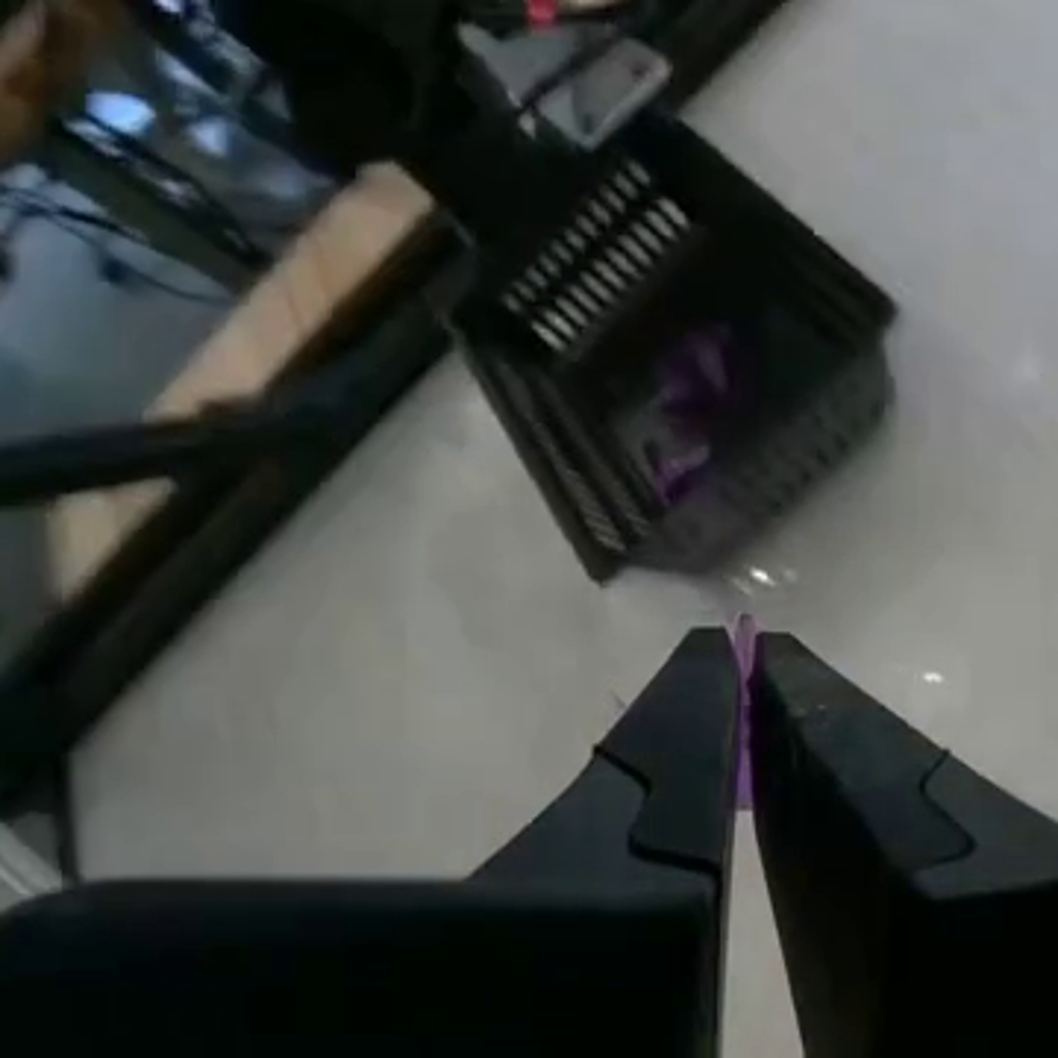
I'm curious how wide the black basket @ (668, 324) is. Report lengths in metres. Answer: Around 0.112 m, I'd say.
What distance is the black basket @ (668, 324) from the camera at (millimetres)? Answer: About 370 mm.
